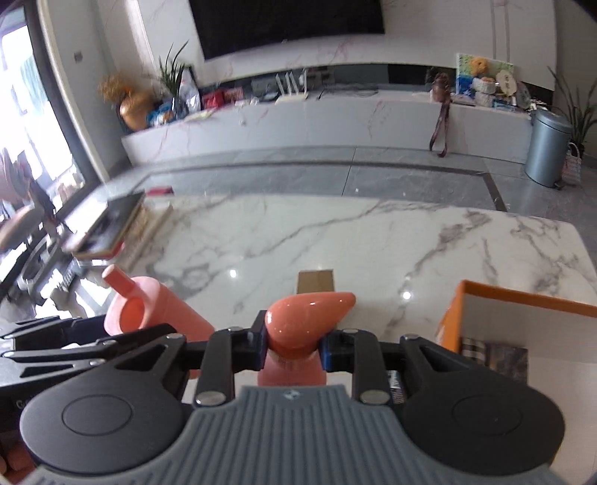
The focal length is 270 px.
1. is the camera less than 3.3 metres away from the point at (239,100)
yep
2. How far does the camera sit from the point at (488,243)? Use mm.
395 millimetres
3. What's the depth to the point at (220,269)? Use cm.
46.8 centimetres
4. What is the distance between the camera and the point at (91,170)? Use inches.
83.6 inches
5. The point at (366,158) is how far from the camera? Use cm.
150.0 centimetres
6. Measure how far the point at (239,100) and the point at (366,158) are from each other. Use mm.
1060 millimetres
